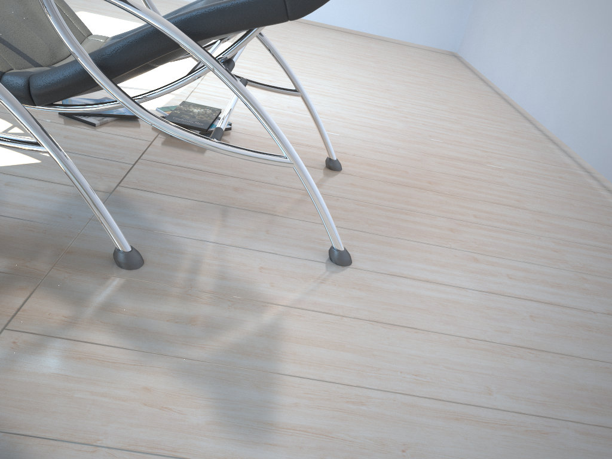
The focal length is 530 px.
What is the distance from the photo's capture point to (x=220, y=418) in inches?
41.7

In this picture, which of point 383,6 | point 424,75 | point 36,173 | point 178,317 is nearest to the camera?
point 178,317

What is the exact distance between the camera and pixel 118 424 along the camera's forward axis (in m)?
1.00

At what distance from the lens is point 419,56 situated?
217 inches

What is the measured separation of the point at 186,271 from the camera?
1.46 m

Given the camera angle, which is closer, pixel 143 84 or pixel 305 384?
pixel 305 384

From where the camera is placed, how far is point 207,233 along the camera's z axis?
1.66m

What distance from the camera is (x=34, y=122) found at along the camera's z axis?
1.25m

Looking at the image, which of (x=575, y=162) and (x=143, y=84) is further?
(x=575, y=162)

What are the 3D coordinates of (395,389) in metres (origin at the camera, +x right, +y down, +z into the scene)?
(0.21, 0.37, 1.23)

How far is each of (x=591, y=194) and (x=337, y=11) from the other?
3.97 metres

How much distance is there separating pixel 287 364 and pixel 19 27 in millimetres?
1368

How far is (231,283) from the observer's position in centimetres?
146

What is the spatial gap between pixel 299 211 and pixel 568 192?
5.17ft

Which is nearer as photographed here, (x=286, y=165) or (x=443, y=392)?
(x=443, y=392)

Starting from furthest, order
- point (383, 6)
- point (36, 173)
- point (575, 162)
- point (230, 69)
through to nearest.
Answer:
point (383, 6) → point (575, 162) → point (36, 173) → point (230, 69)

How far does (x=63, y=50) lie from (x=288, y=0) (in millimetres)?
955

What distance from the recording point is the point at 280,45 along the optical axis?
14.9 ft

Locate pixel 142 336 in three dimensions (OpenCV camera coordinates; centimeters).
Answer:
(-37, 25, 121)

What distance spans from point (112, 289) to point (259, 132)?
4.54 ft

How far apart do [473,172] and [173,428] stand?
2090mm

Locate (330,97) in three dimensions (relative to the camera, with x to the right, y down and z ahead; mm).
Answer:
(154, -836, 3363)

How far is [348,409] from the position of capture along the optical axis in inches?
45.2
